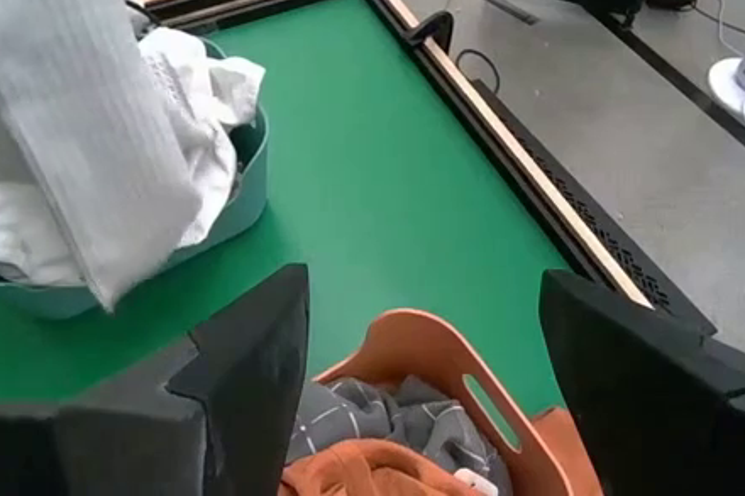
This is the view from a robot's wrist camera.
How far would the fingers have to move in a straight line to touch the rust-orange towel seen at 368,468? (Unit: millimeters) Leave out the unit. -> 275
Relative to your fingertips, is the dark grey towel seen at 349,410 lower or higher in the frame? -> lower
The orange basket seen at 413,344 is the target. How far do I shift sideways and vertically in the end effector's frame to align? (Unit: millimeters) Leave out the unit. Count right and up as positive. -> 14, -190
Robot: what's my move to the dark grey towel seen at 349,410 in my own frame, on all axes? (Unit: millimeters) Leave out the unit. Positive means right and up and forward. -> -31, -207, 197
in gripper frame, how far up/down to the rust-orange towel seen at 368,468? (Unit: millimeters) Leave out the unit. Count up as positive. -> -221
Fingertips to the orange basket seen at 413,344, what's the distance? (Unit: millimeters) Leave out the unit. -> 312
